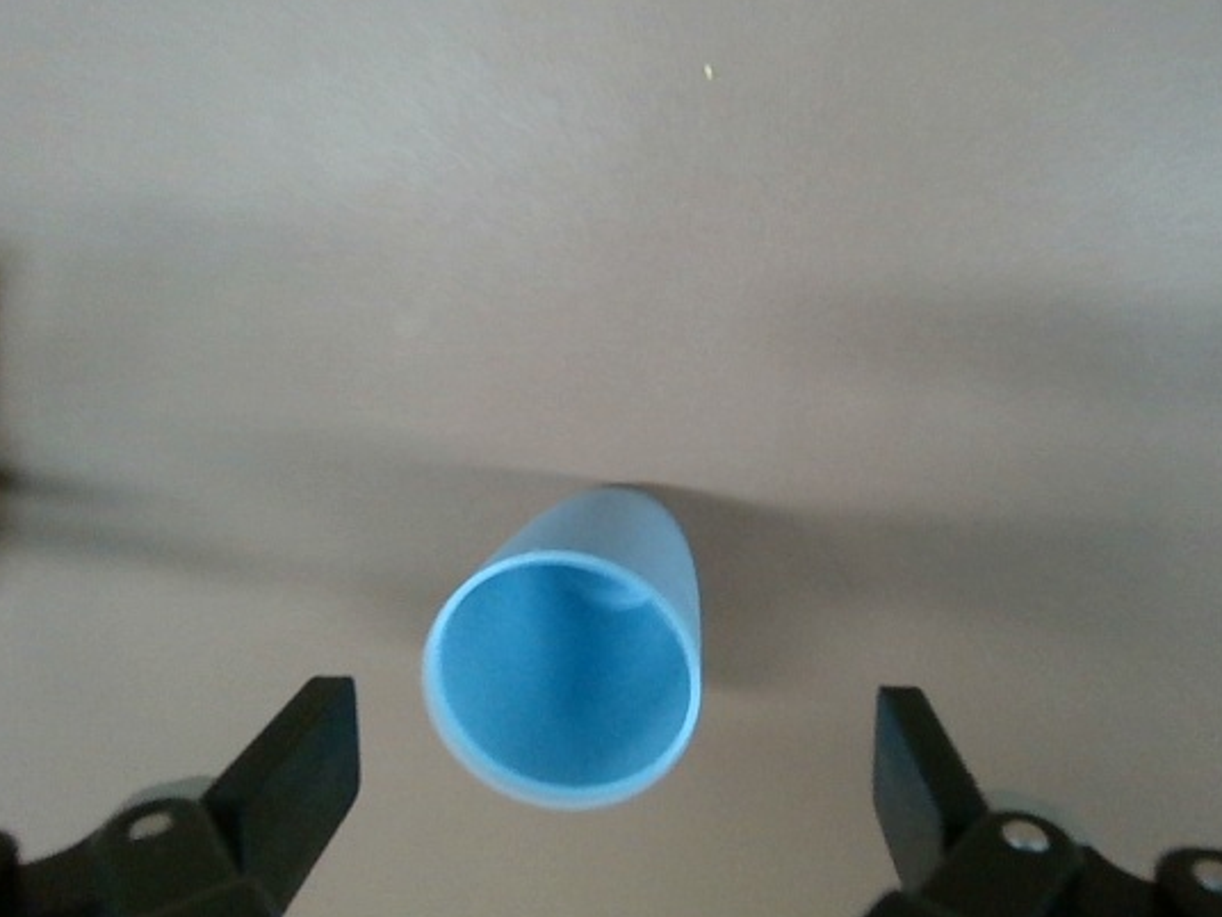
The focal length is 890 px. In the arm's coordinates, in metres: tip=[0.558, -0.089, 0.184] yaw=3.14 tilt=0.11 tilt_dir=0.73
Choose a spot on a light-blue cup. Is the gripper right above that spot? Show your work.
Light-blue cup: at (612, 605)
Going straight down, the gripper lands at: (686, 482)
Error right in the image ≈ -0.031 m
Error up in the image ≈ -0.052 m
Image right, in the arm's axes = (cos(yaw), sin(yaw)) = (cos(3.14), sin(3.14)) = (-1.000, 0.002)
Image up, in the arm's axes = (-sin(yaw), cos(yaw)) = (-0.002, -1.000)
Move = error right × image right + error up × image up = -0.031 × (-1.000, 0.002) + (-0.052) × (-0.002, -1.000) = (0.031, 0.052) m
Goal = tip + move = (0.558, -0.089) + (0.031, 0.052) = (0.589, -0.037) m
Length of the move = √(0.031² + 0.052²) = 0.061 m
Lined up (within 0.02 m)? 0.061 ≥ 0.02, so no
